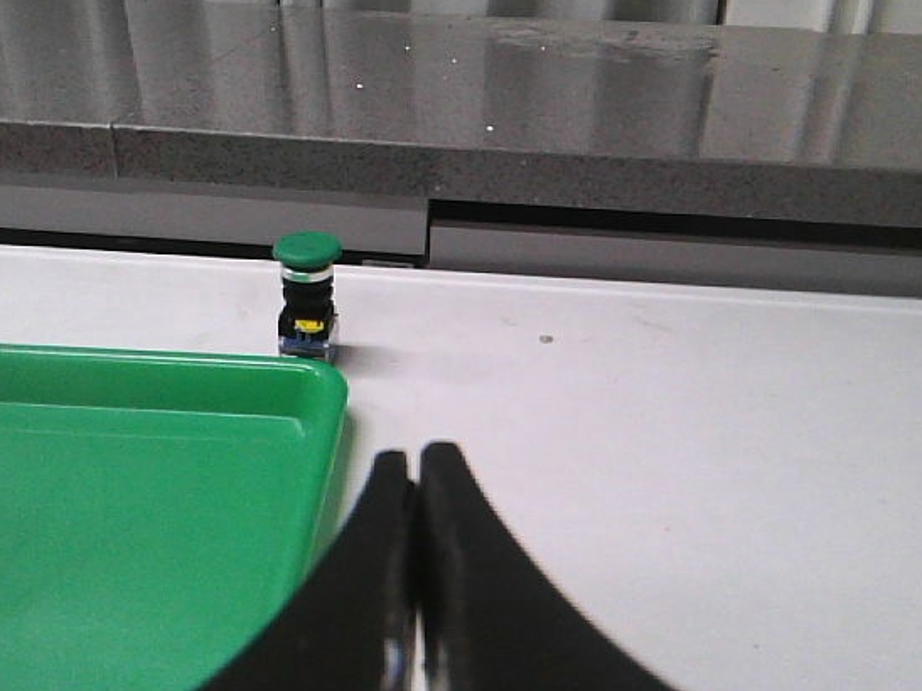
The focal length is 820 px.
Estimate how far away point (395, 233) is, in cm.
61.3
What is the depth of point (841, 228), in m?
0.60
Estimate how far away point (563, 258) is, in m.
0.62
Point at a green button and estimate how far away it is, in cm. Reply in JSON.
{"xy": [302, 251], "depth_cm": 45.8}
